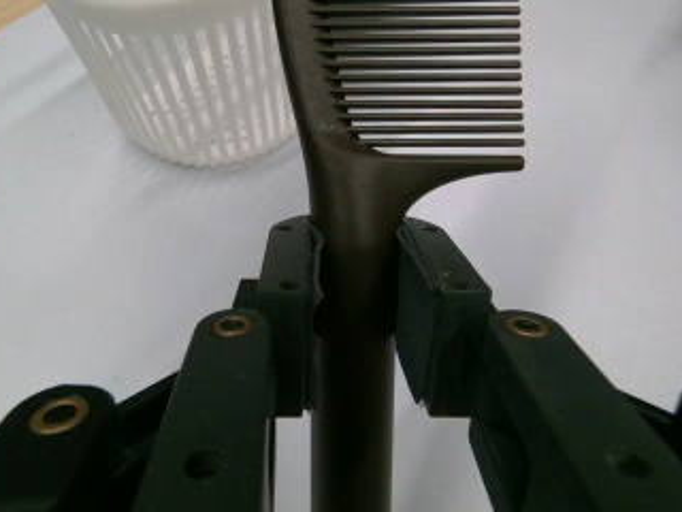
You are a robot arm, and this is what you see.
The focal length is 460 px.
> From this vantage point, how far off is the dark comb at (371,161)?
Roughly 9.8 cm.
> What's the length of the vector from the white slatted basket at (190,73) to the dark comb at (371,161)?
Roughly 11.1 cm.
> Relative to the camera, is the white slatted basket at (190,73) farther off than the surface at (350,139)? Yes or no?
Yes.
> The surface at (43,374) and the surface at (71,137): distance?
Roughly 12.8 cm.
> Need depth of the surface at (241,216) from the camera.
Roughly 21.5 cm.
